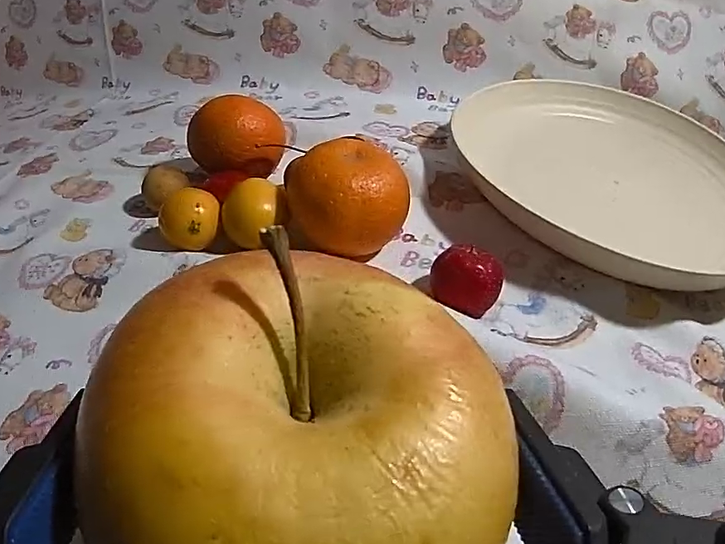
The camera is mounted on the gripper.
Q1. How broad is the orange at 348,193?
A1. 4.7 cm

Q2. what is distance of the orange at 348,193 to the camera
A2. 19.2 cm

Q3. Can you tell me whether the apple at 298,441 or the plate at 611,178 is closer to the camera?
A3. the apple

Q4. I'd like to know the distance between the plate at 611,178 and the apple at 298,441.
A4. 25.0 cm

